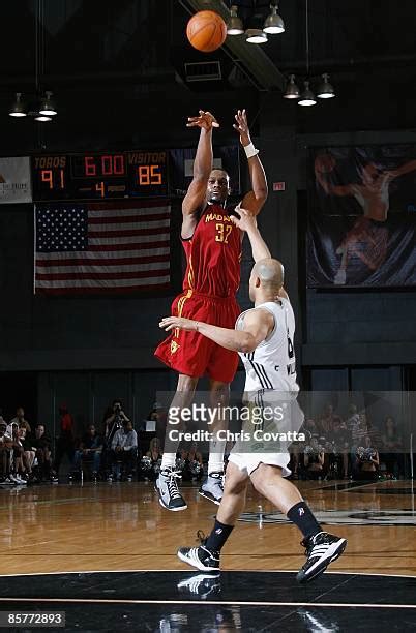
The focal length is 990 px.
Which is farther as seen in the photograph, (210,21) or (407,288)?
(407,288)

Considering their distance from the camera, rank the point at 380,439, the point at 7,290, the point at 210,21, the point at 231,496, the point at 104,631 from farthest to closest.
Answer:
the point at 7,290 > the point at 380,439 > the point at 210,21 > the point at 231,496 > the point at 104,631

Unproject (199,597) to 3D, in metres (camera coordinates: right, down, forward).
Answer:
(-0.05, 1.70, 5.98)

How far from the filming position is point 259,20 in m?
18.4

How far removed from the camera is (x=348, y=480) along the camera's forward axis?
2075 centimetres

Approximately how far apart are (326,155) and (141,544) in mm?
15749

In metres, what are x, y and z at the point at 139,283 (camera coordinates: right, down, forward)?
(-1.70, -0.81, 24.53)

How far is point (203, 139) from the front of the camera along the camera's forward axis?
7.38m

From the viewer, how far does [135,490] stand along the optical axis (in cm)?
1859

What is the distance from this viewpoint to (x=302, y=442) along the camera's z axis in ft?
67.6

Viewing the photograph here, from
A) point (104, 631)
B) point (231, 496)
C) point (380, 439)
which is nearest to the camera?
point (104, 631)

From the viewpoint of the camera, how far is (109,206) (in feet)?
79.8

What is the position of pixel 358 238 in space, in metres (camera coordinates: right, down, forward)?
(3.48, -1.81, 22.92)

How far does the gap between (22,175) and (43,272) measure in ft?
8.14

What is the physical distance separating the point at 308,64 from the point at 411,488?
35.4ft

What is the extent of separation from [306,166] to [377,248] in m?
2.60

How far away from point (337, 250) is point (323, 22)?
5.60 m

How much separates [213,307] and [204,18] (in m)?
2.90

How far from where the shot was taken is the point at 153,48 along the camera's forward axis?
81.0ft

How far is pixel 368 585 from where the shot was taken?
641 cm

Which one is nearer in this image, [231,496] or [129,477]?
[231,496]

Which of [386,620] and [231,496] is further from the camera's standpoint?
[231,496]

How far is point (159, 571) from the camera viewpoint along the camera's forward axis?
720 cm
